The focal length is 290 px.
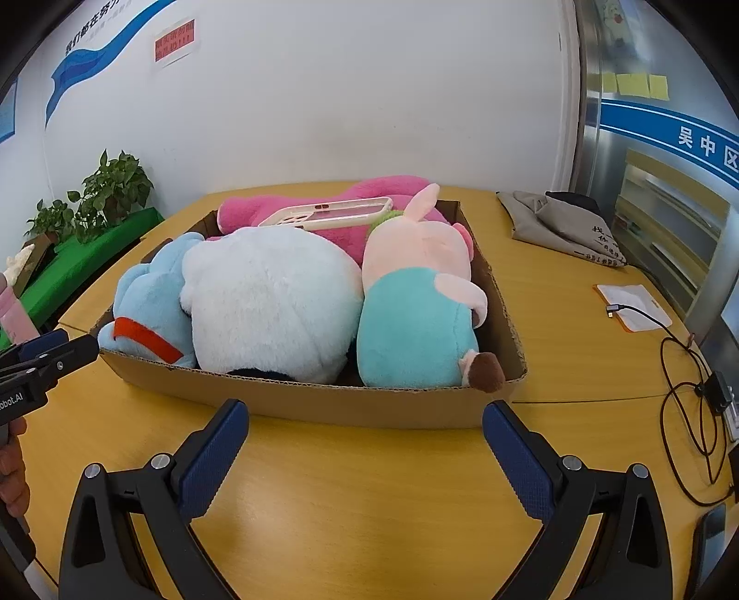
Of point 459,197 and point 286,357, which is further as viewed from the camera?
point 459,197

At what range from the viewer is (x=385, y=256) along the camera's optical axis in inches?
9.34

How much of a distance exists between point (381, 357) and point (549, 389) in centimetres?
21.0

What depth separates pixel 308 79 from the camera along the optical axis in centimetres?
63.7

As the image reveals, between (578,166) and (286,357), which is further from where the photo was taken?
(578,166)

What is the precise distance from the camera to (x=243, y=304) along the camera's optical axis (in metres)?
0.195

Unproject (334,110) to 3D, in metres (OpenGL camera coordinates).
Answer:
(-0.091, 0.647, -0.703)

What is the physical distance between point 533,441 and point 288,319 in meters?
0.170

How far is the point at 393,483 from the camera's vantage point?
21.0cm

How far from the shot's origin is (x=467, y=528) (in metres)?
0.172

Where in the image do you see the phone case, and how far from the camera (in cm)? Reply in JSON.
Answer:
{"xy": [324, 215], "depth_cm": 31.3}

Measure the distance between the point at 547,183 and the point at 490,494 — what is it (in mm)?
945

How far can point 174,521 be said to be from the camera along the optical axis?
0.042m

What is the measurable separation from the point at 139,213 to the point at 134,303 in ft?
3.791

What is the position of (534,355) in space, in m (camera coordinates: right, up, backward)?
(0.209, -0.043, -0.304)

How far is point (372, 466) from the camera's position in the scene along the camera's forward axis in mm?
223

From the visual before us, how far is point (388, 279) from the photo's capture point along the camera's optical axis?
0.221 meters

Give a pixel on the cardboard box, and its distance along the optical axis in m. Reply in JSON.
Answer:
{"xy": [324, 406], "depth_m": 0.211}

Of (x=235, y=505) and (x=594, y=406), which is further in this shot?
(x=594, y=406)
